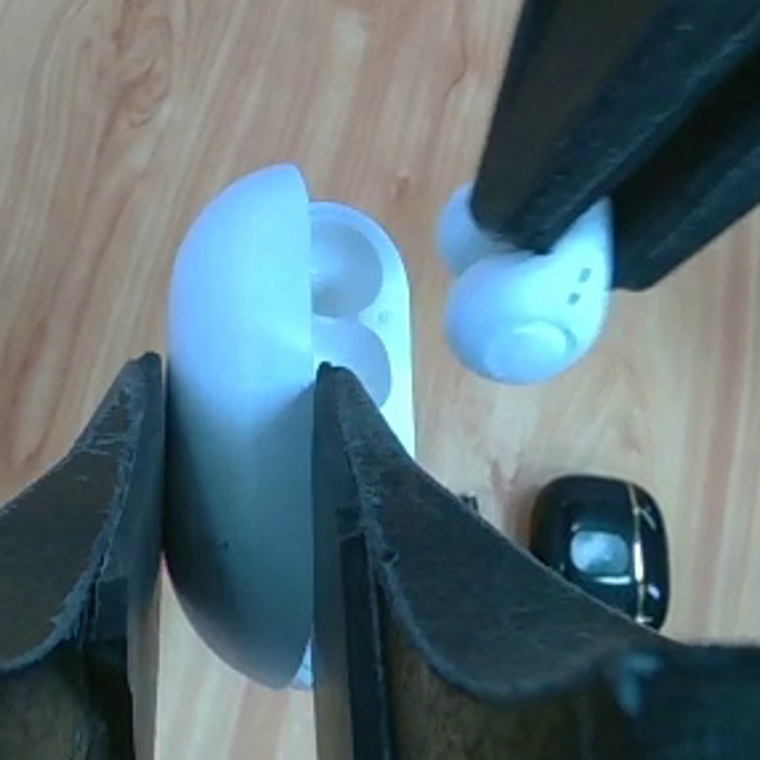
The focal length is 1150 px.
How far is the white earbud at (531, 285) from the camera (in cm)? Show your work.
True size ≈ 1.6 cm
Edges: (455, 285), (609, 285)
Size in the image = 609 - 455 = 154 px
Distance from the camera = focal length * true size / size in the image = 1150 * 1.6 / 154 = 11.9 cm
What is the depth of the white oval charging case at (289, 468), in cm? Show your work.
True size ≈ 6.2 cm
Edges: (286, 684), (294, 168)
Size in the image = sqrt((294 - 286)^2 + (684 - 168)^2) = 516 px
Distance from the camera = focal length * true size / size in the image = 1150 * 6.2 / 516 = 13.8 cm
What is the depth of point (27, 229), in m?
0.378
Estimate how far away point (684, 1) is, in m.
0.100
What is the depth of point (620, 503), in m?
0.367
